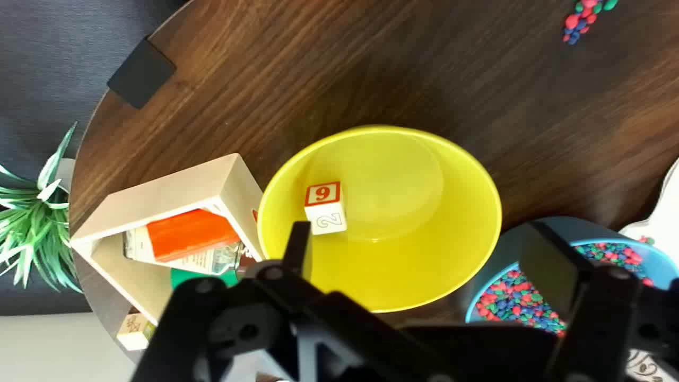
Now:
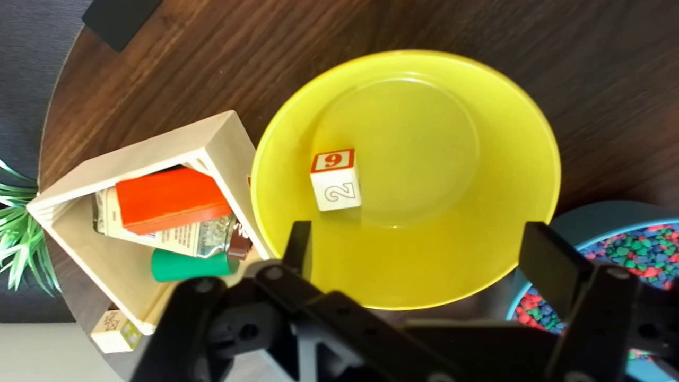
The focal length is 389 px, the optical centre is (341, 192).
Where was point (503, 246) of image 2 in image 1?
[462, 261]
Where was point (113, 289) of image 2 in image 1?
[139, 301]
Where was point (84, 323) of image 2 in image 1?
[107, 325]
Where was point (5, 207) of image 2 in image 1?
[6, 209]
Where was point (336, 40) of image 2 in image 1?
[322, 98]
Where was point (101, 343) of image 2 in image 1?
[125, 342]
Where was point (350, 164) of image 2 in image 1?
[337, 198]
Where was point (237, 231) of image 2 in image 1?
[245, 254]
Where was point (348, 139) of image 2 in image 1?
[334, 175]
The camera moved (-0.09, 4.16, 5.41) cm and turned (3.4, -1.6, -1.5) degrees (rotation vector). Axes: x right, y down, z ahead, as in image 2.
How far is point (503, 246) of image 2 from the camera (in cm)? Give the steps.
Match in image 1: (462, 261)
Lens distortion: small
With the camera's turn undone = (462, 261) rotated by (-3.4, 1.6, 1.5) degrees = (473, 289)
Shift in y = 289 − 246 = 43 px
Pixels from centre = 289 − 192 = 97 px
Depth = (focal length × move down − pixels from centre × move ahead) ÷ shift = (389 × 4.16 − 97 × 5.41) ÷ 43 = (1618.24 − 524.77) ÷ 43 = 1093.47 ÷ 43 = 25.4 cm
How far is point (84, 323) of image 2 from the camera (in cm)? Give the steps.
Match in image 1: (107, 325)
Lens distortion: small
With the camera's turn undone = (107, 325) rotated by (-3.4, 1.6, 1.5) degrees = (113, 343)
Shift in x = 113 − 84 = 29 px
Pixels from centre = 113 − 341 = -228 px
Depth = (focal length × move right − pixels from centre × move ahead) ÷ shift = (389 × (-0.09) − (-228) × 5.41) ÷ 29 = (-35.01 − (-1233.48)) ÷ 29 = 1198.47 ÷ 29 = 41.3 cm
